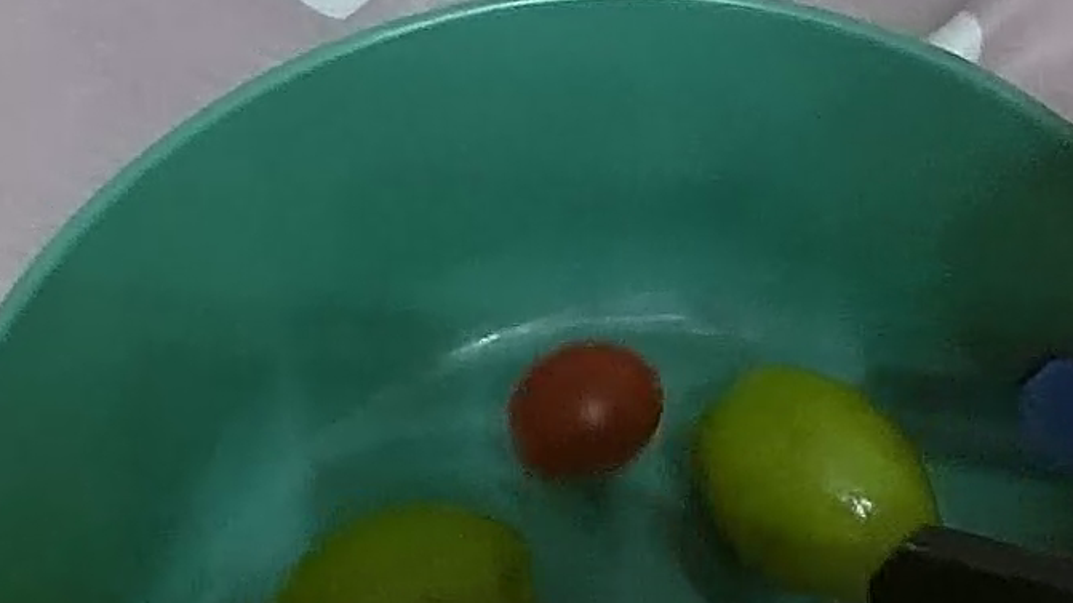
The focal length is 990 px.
Which of these is longer in real life, the green fruit at 418,597 or the dark red tomato at 586,402?
Answer: green fruit
I need the dark red tomato at 586,402 at the green fruit at 418,597. Do I move it left or right in the picture?
Answer: left
State whether the dark red tomato at 586,402 lies to the right or left of the green bowl at 285,330 as seen in the image.
Answer: right
